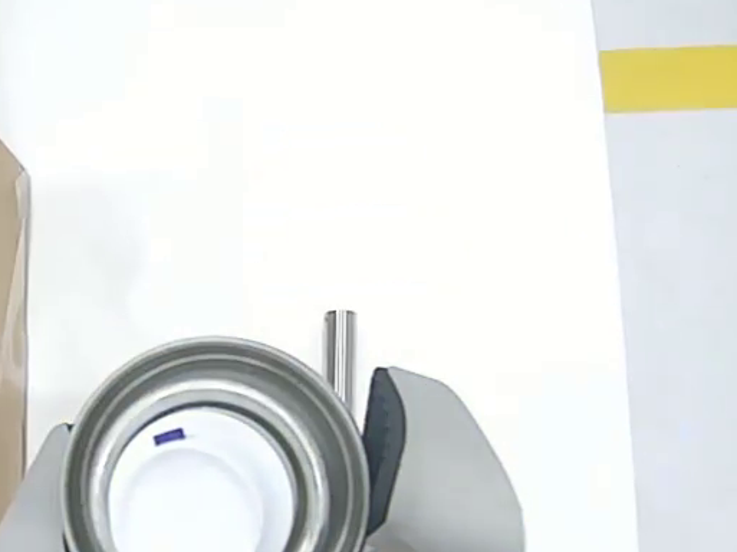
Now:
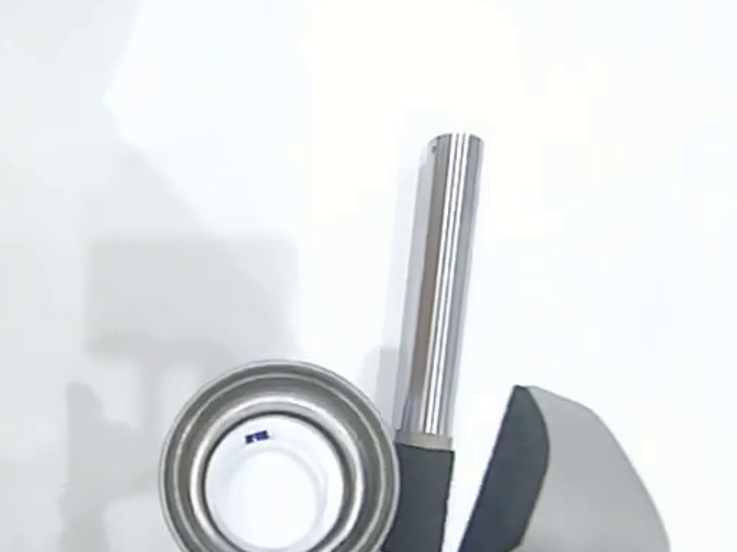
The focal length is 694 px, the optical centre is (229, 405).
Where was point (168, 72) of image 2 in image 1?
[164, 280]
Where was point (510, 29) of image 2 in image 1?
[370, 235]
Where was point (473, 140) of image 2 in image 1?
[349, 313]
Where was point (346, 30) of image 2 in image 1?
[270, 245]
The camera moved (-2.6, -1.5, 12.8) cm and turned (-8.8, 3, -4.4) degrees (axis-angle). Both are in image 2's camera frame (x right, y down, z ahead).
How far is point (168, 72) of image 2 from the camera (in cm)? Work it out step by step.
Same point in image 1: (164, 280)
Lens distortion: too large to triangulate
Depth by eye: about 22.0 cm
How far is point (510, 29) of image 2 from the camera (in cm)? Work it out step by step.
Same point in image 1: (370, 235)
Lens distortion: too large to triangulate
Depth by eye: about 20.7 cm
